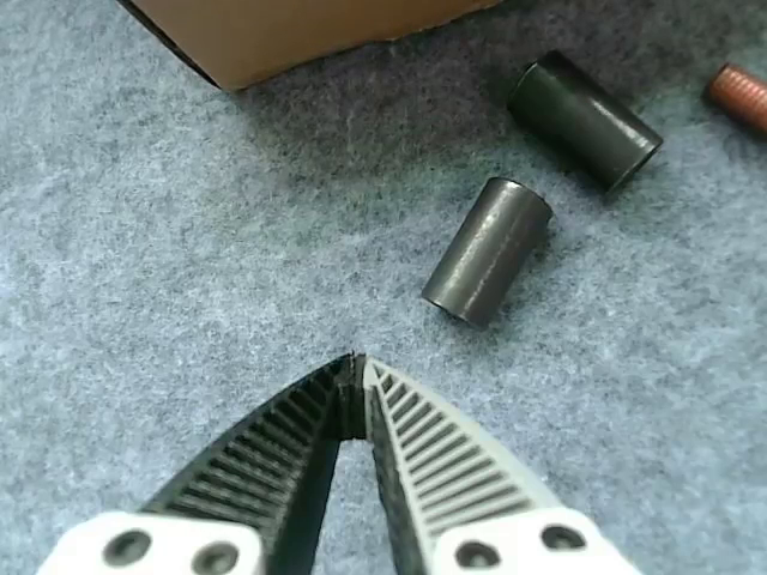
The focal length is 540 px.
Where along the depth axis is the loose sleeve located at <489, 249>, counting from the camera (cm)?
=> The depth is 12.2 cm.
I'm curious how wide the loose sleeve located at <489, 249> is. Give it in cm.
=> That'd be about 1.6 cm.
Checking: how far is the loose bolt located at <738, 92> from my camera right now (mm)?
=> It's roughly 121 mm from the lens.
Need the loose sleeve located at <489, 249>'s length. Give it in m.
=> 0.033 m or so.
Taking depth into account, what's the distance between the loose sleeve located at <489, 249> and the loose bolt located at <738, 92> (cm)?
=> Around 6.6 cm.
